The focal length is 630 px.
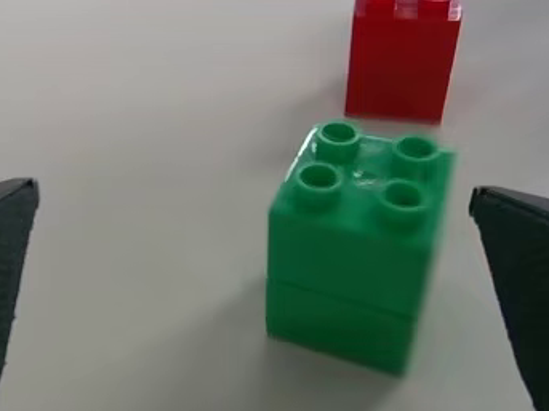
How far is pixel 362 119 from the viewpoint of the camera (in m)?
0.218

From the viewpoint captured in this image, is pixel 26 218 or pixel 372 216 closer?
pixel 26 218

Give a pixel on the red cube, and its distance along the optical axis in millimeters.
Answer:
(404, 43), 200 millimeters

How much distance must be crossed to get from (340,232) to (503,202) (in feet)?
0.109

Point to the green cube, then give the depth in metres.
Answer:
(357, 243), 0.123 metres

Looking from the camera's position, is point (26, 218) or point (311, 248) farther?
point (311, 248)

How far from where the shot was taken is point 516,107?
21.8cm

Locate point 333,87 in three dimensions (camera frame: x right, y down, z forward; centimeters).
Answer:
(2.1, -4.3, 23.1)

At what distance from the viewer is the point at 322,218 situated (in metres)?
0.124

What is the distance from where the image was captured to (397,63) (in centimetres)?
20.4

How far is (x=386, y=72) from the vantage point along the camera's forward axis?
207 millimetres

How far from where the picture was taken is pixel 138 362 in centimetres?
14.3

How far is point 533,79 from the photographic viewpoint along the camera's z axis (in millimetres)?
230

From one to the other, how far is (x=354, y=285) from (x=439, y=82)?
10.2cm

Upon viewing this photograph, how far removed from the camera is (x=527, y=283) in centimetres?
8.9

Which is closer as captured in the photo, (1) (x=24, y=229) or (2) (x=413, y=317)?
(1) (x=24, y=229)

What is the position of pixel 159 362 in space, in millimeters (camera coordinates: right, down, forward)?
(-26, 35, 143)

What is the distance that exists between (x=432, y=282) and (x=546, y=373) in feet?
0.243

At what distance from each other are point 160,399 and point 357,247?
5.4 centimetres
